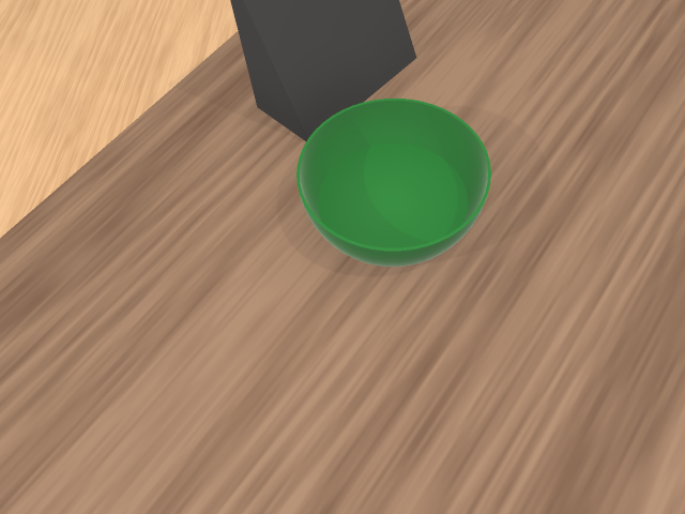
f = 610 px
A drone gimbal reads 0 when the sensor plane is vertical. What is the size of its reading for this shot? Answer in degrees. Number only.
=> 59
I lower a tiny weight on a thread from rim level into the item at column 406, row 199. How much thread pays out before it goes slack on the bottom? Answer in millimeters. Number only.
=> 25
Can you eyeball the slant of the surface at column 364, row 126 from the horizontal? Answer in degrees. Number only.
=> 74
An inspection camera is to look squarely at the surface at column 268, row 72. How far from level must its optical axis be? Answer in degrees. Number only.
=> 0
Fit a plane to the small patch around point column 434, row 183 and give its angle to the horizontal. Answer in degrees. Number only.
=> 0
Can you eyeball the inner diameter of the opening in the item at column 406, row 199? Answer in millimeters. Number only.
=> 88
